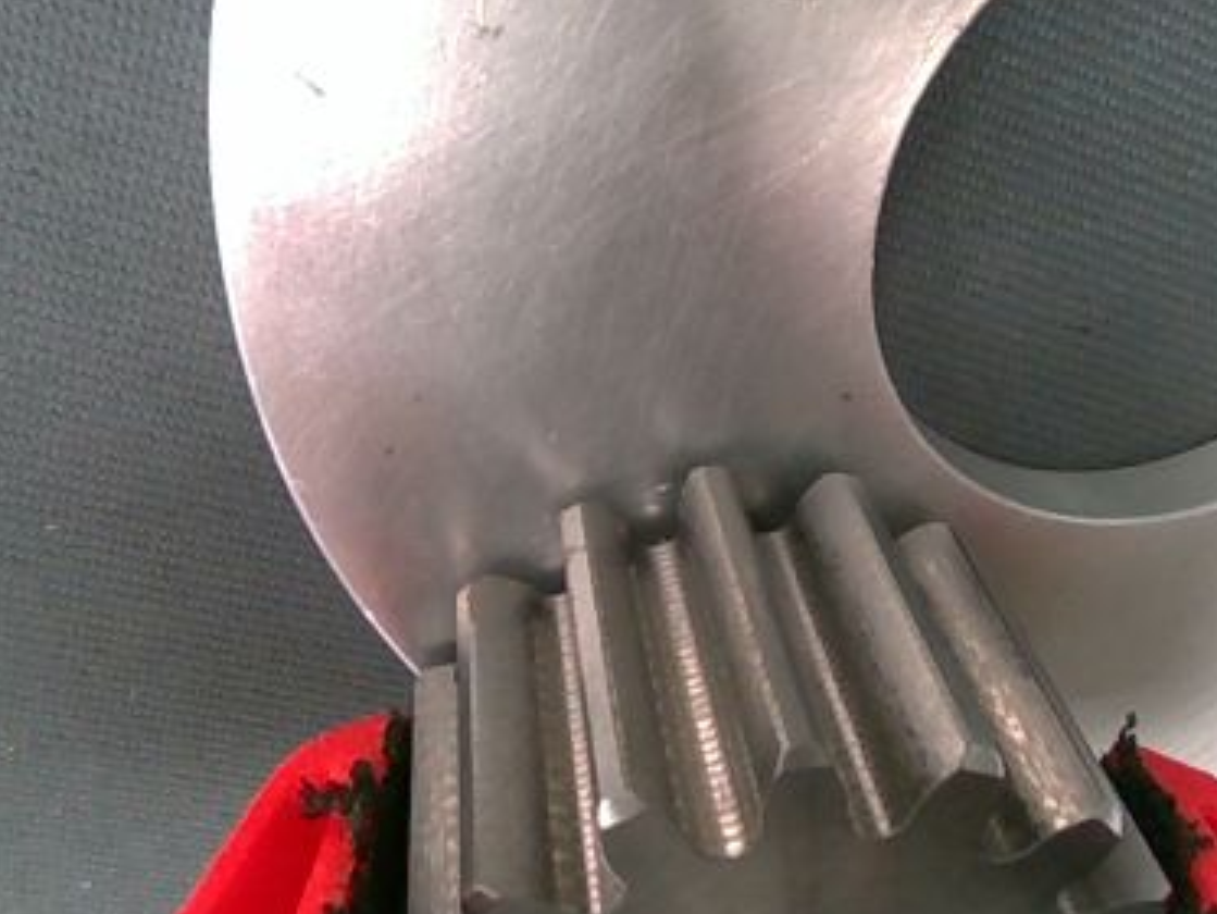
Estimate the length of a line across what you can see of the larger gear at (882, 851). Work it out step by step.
Physical size: about 4.6 cm
Edge pixels: (412, 851), (1153, 851)
Size in pixels = 1153 - 412 = 741 px
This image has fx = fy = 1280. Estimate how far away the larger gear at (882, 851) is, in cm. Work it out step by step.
Distance from the camera = focal length * physical size / size in pixels = 1280 * 4.6 / 741 = 7.9 cm
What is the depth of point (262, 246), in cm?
8.2
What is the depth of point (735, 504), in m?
0.090
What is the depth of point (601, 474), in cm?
9.3
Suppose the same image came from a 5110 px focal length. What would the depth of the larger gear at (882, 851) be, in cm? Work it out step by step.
Distance from the camera = focal length * physical size / size in pixels = 5110 * 4.6 / 741 = 31.7 cm
